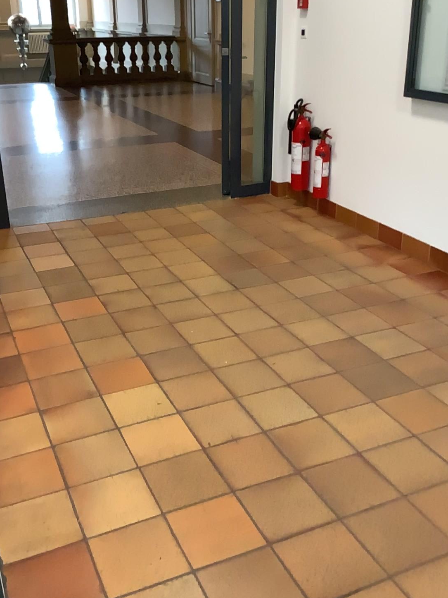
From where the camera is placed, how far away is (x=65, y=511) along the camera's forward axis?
2.13m

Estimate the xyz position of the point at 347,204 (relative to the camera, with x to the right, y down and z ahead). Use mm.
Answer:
(898, -689, 4796)

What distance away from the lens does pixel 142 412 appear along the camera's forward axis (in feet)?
8.69

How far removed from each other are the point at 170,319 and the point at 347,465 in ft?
4.42

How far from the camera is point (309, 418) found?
2.62 m

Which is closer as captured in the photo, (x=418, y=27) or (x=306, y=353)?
(x=306, y=353)

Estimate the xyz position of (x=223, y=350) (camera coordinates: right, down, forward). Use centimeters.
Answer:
(0, 24, 312)

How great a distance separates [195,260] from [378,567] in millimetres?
2483

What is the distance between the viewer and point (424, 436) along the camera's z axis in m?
2.52

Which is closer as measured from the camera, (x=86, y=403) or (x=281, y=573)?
(x=281, y=573)

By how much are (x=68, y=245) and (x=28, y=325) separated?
3.75ft

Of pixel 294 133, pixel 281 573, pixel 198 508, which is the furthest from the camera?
pixel 294 133

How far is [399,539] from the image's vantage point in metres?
2.05

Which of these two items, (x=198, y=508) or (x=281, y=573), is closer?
(x=281, y=573)

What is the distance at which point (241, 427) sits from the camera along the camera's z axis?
256 cm

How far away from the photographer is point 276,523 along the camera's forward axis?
2099 mm

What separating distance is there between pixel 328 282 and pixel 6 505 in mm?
2274

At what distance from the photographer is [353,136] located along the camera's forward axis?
180 inches

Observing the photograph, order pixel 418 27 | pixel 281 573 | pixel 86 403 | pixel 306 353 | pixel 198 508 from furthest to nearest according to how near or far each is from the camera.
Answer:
pixel 418 27 → pixel 306 353 → pixel 86 403 → pixel 198 508 → pixel 281 573

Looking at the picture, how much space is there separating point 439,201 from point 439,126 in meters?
0.44

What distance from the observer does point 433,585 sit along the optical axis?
74.6 inches

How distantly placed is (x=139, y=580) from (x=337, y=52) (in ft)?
12.5

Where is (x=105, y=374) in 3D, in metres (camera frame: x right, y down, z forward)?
(-0.52, 0.33, 2.90)
